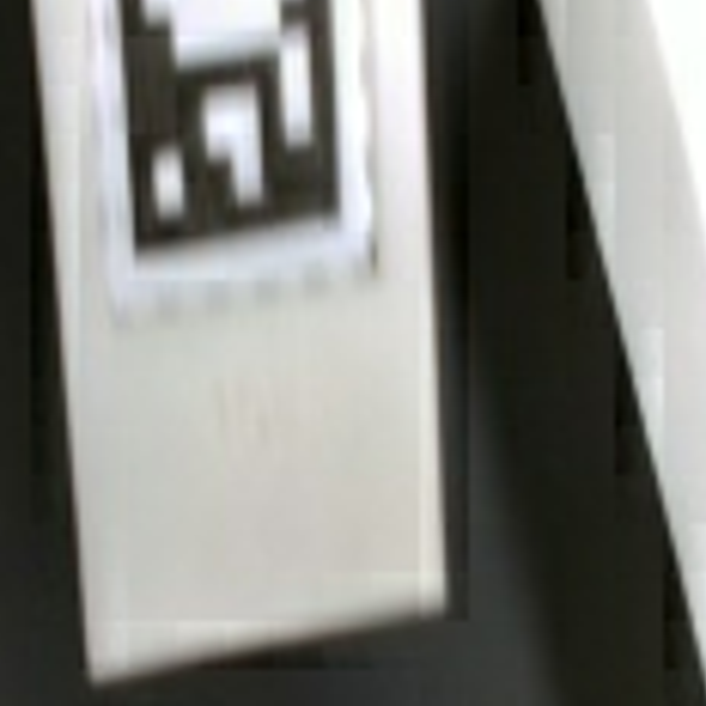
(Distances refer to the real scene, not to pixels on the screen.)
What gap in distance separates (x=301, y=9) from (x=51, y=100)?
2.3cm

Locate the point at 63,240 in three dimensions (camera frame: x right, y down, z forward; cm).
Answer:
(-2.7, -0.6, 8.7)

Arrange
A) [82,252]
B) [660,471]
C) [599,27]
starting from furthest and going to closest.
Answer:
[660,471]
[599,27]
[82,252]

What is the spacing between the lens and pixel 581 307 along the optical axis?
131 mm

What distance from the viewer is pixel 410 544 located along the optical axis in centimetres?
9.4

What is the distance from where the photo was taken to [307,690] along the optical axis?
0.130 m

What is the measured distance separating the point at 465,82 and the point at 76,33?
2.22 inches

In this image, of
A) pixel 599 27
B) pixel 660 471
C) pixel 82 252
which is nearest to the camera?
pixel 82 252

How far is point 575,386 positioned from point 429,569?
4.4 cm

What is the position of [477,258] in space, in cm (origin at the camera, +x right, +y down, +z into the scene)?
(1.6, -0.7, 12.8)

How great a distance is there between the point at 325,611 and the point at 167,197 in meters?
0.027

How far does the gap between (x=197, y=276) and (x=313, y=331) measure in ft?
0.037

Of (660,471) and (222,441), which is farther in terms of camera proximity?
(660,471)

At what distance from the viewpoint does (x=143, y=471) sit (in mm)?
90

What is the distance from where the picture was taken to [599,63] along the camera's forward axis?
11.3 cm

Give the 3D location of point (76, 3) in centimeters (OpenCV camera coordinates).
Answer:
(-2.5, -1.8, 8.5)

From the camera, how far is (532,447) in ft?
0.433

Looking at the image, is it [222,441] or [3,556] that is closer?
[222,441]

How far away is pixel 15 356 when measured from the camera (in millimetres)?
120

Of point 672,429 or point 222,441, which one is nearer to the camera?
point 222,441

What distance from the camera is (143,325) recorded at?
8.9 cm

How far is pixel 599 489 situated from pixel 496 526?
14mm

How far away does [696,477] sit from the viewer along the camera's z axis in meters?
0.120
